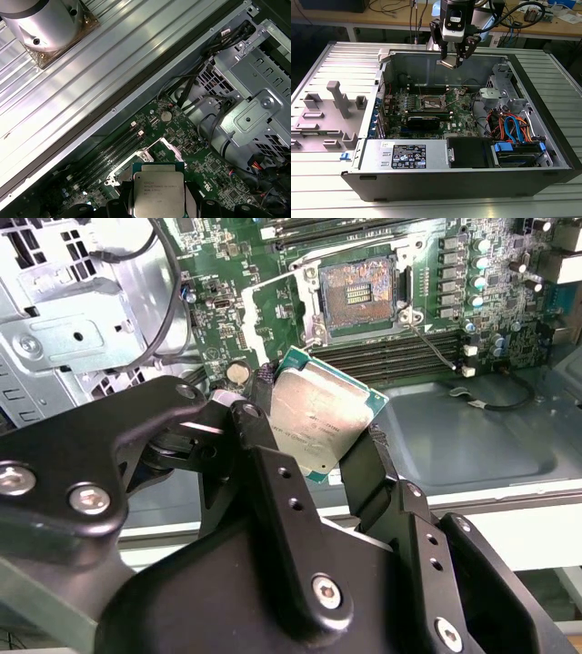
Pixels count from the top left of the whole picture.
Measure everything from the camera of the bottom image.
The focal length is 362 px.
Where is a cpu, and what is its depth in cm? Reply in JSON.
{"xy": [319, 413], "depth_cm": 15.0}
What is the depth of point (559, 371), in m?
0.267
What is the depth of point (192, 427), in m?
0.104
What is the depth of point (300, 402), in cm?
14.6
